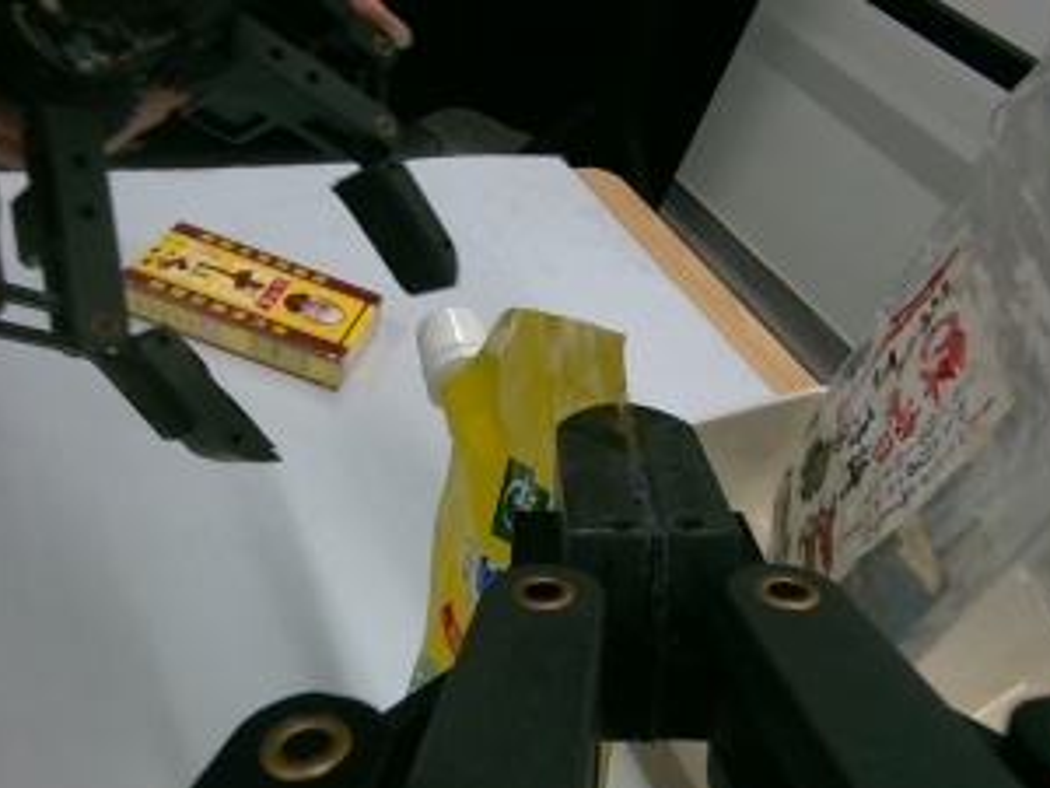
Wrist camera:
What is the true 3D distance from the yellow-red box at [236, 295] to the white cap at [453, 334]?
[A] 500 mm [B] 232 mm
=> B
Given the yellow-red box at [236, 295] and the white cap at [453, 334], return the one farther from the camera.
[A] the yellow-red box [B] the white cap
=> A
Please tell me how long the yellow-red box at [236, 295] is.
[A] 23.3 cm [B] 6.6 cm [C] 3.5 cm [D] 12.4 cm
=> D
